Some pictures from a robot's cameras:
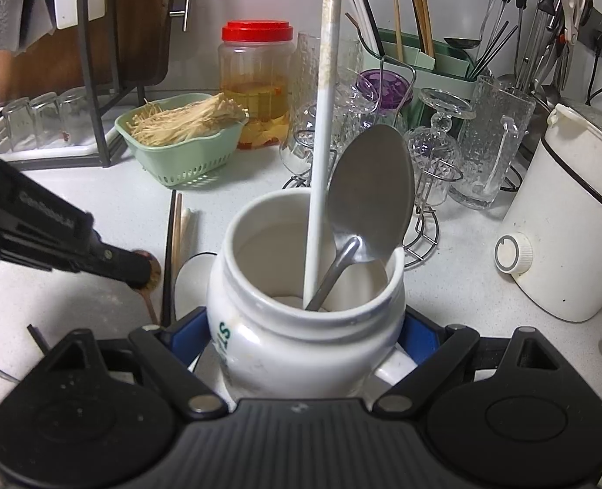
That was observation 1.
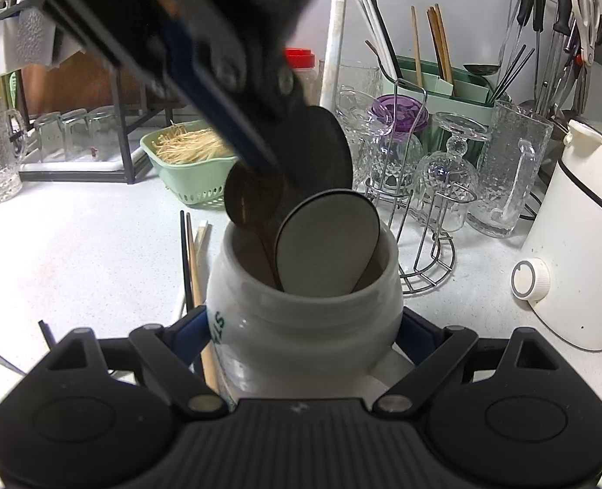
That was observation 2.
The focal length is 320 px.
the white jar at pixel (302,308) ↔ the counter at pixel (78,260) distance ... 11.7 inches
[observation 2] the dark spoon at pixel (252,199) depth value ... 3.5 inches
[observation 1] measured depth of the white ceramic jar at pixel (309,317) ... 3.2 inches
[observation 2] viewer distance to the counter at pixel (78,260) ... 10.8 inches
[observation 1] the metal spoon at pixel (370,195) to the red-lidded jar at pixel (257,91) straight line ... 13.1 inches
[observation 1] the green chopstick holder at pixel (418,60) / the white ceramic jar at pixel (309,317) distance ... 15.9 inches
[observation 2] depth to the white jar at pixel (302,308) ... 3.3 inches
